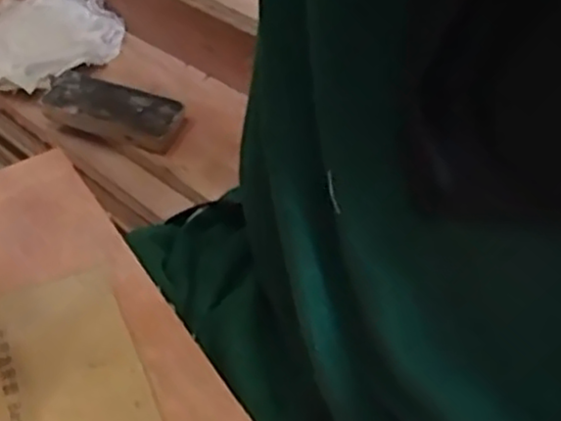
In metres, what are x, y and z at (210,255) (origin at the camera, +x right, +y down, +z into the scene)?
(-0.048, 0.029, 0.466)

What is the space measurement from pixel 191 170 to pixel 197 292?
11.09 inches

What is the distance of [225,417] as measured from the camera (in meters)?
0.379

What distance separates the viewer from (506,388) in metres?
0.307

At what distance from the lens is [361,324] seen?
340 mm

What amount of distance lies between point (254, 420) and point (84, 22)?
580 mm

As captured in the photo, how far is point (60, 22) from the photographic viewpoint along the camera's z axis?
797 mm

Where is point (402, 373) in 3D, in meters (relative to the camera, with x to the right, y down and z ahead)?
(0.048, 0.069, 0.333)

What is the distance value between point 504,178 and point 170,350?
0.747ft

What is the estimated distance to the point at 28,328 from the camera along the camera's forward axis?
0.388 m

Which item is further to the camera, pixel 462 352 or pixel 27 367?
pixel 27 367

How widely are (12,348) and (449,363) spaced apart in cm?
22.0

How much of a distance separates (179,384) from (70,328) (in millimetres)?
69

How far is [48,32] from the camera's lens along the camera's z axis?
2.582ft

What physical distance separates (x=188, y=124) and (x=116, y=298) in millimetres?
352

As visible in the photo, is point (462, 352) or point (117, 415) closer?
point (462, 352)

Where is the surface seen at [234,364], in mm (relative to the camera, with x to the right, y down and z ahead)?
(-28, 84, 402)

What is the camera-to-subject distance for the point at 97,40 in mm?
798

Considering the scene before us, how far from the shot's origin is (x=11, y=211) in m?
0.448

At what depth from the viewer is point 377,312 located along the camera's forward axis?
1.093 feet
